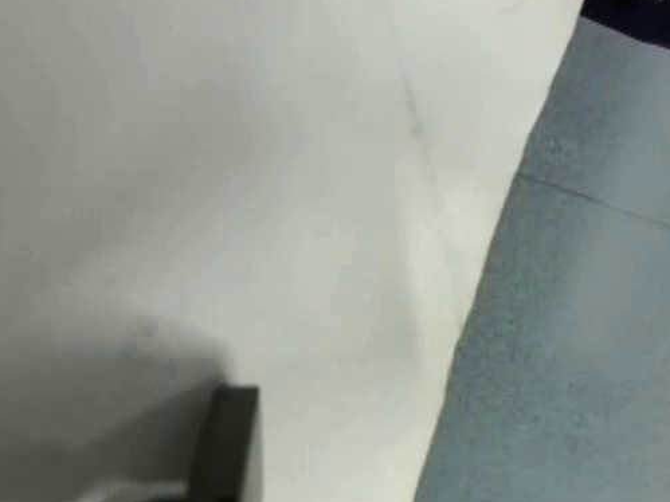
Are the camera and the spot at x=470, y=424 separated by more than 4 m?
No.
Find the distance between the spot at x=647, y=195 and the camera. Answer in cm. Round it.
The distance between the lens and the spot at x=647, y=195 is 174 cm.
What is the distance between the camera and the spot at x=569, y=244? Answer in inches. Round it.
The range from the camera to the spot at x=569, y=244 is 71 in.
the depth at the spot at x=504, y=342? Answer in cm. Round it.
The spot at x=504, y=342 has a depth from the camera of 188 cm.
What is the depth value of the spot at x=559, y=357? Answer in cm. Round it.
Along the camera's viewing axis, the spot at x=559, y=357 is 184 cm out.
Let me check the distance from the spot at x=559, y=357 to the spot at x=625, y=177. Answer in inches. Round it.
The Euclidean distance from the spot at x=559, y=357 to the spot at x=625, y=177 measures 14 in.
